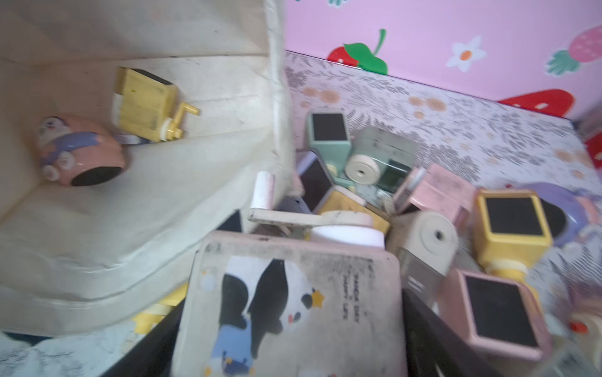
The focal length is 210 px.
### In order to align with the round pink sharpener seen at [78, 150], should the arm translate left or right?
left

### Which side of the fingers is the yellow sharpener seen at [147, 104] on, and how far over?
21.3 centimetres left

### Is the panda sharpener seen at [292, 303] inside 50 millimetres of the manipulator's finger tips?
yes

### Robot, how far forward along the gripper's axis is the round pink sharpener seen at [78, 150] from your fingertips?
about 17.6 centimetres

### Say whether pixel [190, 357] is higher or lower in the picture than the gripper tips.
lower

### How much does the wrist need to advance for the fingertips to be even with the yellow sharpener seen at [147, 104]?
about 24.7 centimetres

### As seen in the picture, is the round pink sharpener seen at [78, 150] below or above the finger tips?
above

